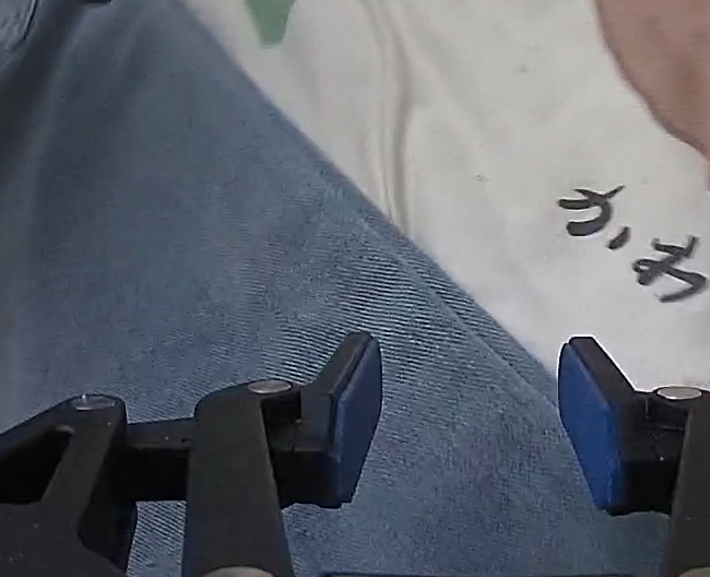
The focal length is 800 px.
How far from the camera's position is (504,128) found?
23.5 centimetres

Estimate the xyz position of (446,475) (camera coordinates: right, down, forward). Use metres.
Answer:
(0.021, 0.045, 0.188)

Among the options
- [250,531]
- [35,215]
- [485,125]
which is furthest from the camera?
[35,215]

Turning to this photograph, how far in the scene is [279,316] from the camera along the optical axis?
0.229 meters

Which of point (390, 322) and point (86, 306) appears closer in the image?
point (390, 322)

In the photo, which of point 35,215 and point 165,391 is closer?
point 165,391

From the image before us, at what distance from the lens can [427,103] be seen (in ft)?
0.826

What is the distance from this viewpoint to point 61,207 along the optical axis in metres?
0.293

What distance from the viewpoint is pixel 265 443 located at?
89 millimetres

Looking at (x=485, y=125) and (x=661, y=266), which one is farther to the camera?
(x=485, y=125)

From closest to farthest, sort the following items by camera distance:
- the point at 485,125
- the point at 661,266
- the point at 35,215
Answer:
the point at 661,266
the point at 485,125
the point at 35,215

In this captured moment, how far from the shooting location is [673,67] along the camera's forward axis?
8.41 inches

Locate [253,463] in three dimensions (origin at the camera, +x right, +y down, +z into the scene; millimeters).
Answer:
(-11, 18, 82)

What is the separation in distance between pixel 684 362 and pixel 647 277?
0.088 ft

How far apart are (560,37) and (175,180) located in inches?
5.41

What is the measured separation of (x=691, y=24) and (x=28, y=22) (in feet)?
0.987

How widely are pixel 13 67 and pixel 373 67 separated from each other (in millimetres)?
186

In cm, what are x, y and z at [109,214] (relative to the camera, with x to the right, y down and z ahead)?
(-8.8, -2.4, 27.8)

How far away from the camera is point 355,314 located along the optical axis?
21.9cm

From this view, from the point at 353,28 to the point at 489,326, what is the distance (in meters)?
0.133

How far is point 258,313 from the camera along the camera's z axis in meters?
0.233

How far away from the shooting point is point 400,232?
22.7 centimetres
